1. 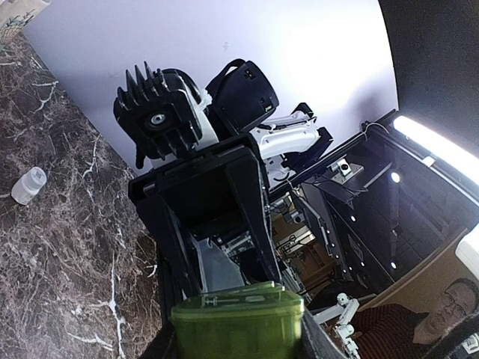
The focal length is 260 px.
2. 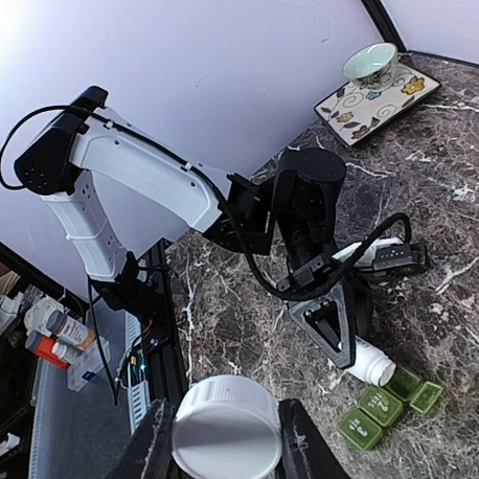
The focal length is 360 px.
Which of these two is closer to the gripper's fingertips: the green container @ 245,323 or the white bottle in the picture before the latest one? green container
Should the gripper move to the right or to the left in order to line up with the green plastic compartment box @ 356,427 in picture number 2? right
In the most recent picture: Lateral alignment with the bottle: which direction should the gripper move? right
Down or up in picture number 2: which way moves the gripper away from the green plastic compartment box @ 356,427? up
